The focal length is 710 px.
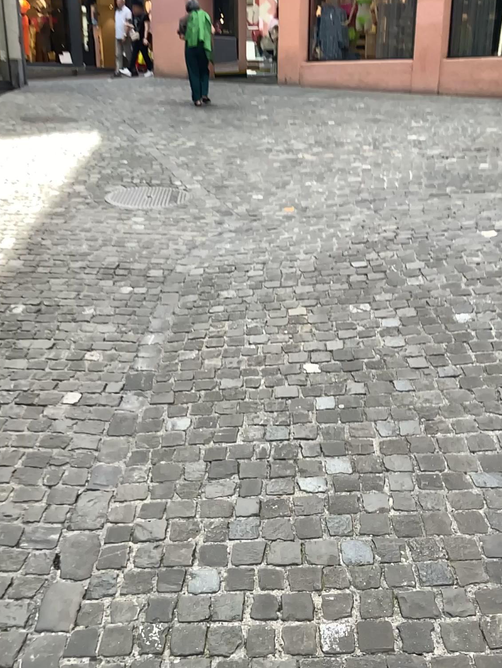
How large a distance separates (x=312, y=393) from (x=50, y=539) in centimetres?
119

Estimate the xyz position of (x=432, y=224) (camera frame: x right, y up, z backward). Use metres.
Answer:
(1.18, 0.72, -4.60)

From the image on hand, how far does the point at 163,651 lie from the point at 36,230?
380 centimetres

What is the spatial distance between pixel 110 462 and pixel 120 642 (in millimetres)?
813

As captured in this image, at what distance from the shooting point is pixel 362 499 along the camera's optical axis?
2.25 meters

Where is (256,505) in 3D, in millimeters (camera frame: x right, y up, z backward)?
(17, -553, -2265)

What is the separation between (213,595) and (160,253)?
2917mm

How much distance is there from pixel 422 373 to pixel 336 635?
4.64ft

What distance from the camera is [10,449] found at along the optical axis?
8.56ft

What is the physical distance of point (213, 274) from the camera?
420 centimetres

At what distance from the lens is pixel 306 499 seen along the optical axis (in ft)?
7.46

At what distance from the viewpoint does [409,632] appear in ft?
5.81

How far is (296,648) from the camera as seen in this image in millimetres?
1756

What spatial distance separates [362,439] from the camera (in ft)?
8.38

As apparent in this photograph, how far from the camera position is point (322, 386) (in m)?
2.93

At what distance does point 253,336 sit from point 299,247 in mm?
1228

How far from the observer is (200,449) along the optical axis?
2.58 m

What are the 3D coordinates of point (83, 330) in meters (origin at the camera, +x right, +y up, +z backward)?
(-0.84, 0.02, -3.56)
